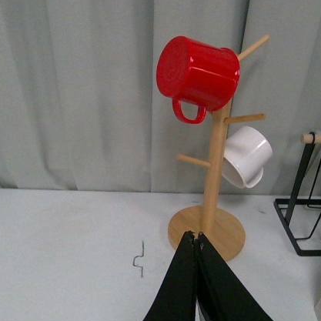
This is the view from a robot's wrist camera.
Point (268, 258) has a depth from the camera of 464 millimetres.
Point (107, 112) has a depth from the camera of 486 millimetres.
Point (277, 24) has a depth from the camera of 401 millimetres.
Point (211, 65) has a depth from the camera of 325 millimetres.
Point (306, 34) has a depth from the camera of 410 millimetres.
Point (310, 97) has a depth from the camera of 477 millimetres.
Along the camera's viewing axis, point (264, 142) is 439 millimetres out.
